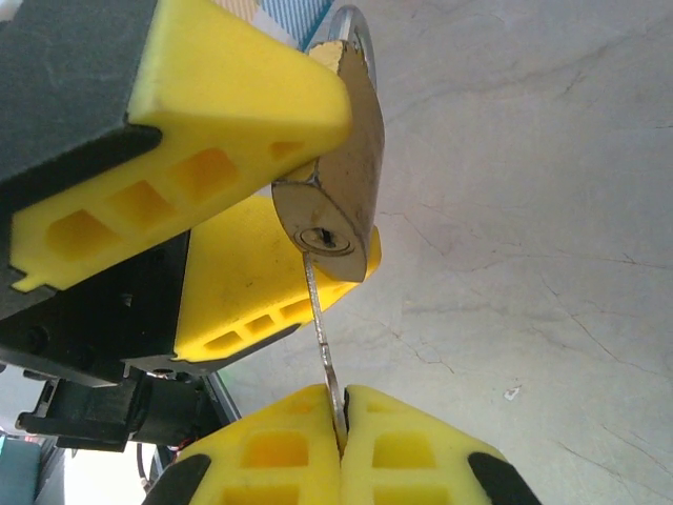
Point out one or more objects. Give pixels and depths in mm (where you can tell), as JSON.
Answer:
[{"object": "round keyhole", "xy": [321, 240], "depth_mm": 96}, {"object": "thin silver key", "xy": [321, 326]}]

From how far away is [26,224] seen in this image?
63 millimetres

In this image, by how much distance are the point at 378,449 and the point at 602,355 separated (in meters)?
0.184

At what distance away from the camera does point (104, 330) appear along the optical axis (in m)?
0.113

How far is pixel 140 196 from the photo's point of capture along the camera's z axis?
7.1 cm

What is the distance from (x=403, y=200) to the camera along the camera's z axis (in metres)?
0.346

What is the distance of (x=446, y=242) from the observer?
298 millimetres

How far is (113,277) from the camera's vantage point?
0.389 ft

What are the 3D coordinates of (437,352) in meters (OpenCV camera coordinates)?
(0.069, 0.064, 0.268)

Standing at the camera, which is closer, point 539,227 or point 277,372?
point 539,227

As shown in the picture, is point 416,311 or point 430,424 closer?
point 430,424

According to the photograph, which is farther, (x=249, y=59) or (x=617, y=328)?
(x=617, y=328)

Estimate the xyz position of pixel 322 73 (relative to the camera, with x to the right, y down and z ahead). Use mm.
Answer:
(-2, -35, 79)

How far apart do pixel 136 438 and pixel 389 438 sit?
15.09 inches

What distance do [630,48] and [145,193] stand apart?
30.9 centimetres

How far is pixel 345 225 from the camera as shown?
89mm

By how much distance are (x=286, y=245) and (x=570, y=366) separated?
175mm

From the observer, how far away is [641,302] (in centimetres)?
20.0
